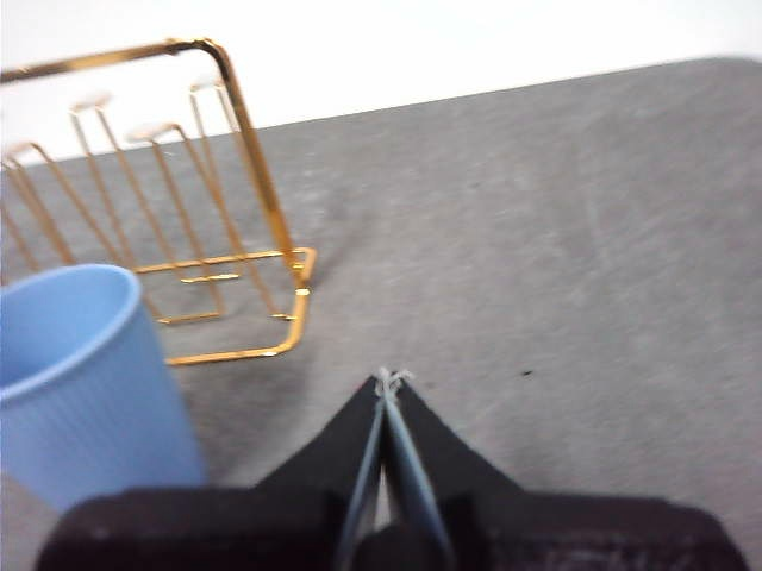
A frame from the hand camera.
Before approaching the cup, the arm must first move 10 cm to the left and 4 cm down.
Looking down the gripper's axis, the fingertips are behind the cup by 5 cm.
